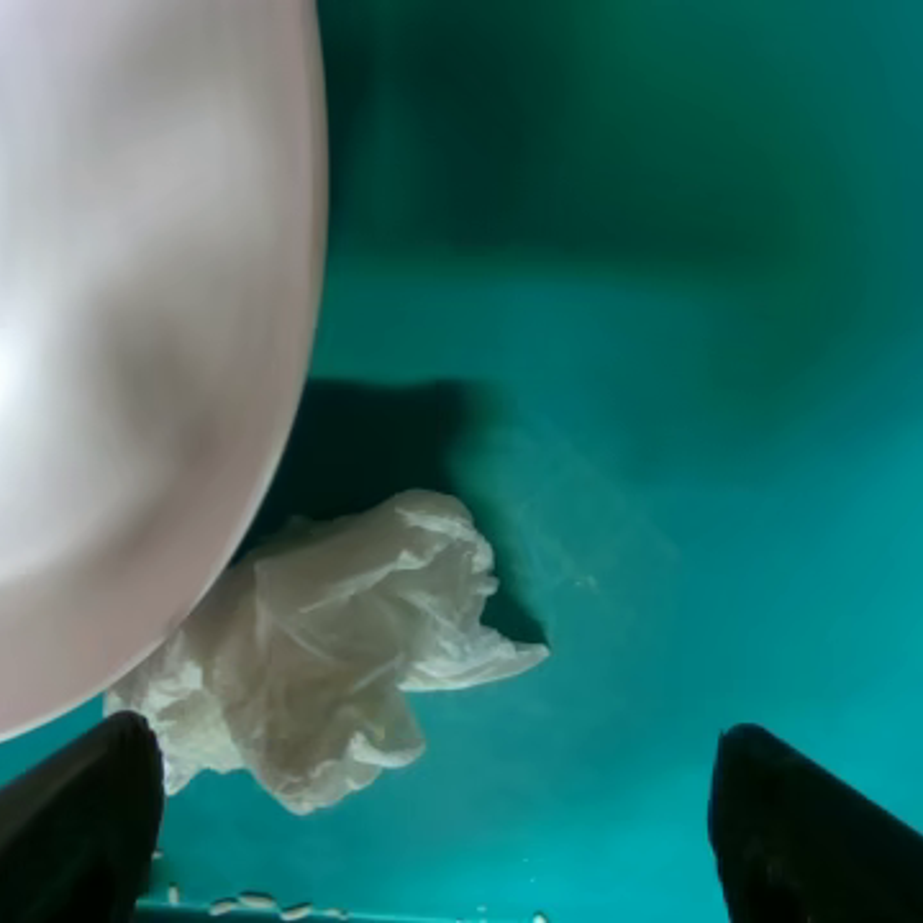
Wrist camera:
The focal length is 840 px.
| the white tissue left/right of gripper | left |
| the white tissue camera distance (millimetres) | 100 |
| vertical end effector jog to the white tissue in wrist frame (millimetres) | up by 10 |
